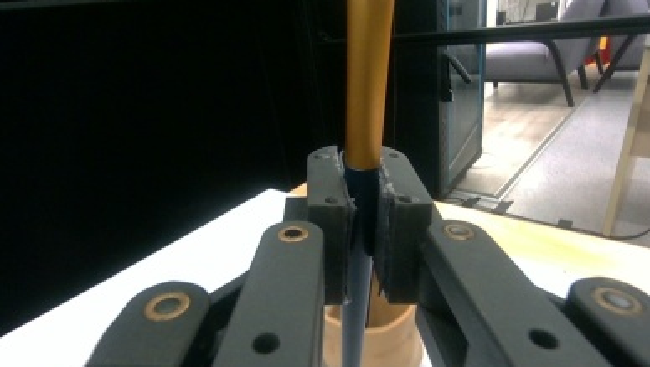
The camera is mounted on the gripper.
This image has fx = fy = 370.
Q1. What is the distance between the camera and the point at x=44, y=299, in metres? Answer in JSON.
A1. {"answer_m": 0.935}

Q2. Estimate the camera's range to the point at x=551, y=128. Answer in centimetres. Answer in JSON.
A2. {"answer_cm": 247.8}

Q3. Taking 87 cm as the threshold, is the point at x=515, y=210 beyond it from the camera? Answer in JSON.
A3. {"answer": true}

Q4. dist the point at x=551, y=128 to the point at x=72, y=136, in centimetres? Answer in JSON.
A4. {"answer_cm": 270.5}

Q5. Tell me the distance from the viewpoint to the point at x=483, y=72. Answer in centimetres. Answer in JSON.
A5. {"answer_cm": 186.9}

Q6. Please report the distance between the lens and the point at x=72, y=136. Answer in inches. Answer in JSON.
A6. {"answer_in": 35.6}

